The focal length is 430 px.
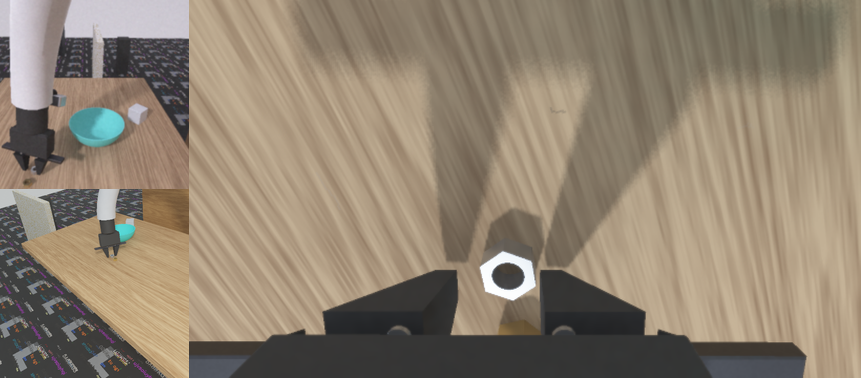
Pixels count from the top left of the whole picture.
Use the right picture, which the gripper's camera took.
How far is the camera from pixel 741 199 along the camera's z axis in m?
0.130

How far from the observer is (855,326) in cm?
14.8

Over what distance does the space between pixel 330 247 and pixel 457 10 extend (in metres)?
0.086

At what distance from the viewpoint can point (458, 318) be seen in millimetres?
154

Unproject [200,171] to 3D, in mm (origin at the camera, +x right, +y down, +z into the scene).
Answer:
(-100, -6, 133)

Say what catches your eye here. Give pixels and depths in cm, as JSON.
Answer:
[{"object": "nut", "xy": [502, 279], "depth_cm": 14.1}]

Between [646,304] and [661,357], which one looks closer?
[661,357]

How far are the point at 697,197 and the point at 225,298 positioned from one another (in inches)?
6.47

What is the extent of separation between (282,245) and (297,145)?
3.7 centimetres

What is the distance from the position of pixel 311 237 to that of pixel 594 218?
0.092 metres

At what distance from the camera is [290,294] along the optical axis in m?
0.152

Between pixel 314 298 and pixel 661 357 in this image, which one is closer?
pixel 661 357

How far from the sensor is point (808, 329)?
0.490ft

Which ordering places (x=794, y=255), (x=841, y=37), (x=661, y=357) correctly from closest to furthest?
(x=661, y=357) → (x=841, y=37) → (x=794, y=255)

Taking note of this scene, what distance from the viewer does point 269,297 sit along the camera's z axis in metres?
0.153

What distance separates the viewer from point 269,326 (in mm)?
159

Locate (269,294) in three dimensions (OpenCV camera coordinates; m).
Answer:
(-0.090, 0.037, 0.152)

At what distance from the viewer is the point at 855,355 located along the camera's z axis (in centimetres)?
15.3
